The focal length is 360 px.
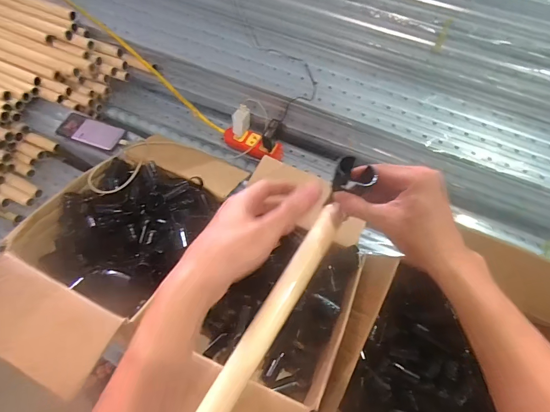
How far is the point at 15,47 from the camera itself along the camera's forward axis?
92.7 centimetres

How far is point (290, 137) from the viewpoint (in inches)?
37.23

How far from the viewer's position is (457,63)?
777 mm

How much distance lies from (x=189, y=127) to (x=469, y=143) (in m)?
0.709

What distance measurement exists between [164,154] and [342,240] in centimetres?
42.8

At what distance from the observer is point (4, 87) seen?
0.866m

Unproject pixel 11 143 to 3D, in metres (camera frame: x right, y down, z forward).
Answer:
(-0.647, -0.153, 0.885)

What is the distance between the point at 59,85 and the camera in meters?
0.945

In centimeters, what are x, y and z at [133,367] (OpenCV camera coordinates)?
(-9.1, 10.4, 23.2)

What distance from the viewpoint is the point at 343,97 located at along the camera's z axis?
843 millimetres

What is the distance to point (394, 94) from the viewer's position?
83.3 cm

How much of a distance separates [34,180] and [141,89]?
38.2cm

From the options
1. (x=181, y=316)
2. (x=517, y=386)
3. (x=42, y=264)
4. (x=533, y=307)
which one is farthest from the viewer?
(x=42, y=264)

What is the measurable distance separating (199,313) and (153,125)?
2.873 feet

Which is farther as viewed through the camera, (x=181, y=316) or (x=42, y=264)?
(x=42, y=264)

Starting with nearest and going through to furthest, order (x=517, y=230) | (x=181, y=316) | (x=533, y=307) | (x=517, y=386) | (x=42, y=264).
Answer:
1. (x=181, y=316)
2. (x=517, y=386)
3. (x=533, y=307)
4. (x=42, y=264)
5. (x=517, y=230)

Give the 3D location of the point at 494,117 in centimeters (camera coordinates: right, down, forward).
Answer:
(49.7, -20.0, 81.4)

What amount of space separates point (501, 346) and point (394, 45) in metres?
0.694

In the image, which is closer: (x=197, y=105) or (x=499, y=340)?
(x=499, y=340)

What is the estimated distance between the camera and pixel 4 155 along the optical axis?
0.885 m

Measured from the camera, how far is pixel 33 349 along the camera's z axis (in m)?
0.598

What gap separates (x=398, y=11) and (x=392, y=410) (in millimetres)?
791

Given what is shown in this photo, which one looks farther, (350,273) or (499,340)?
(350,273)
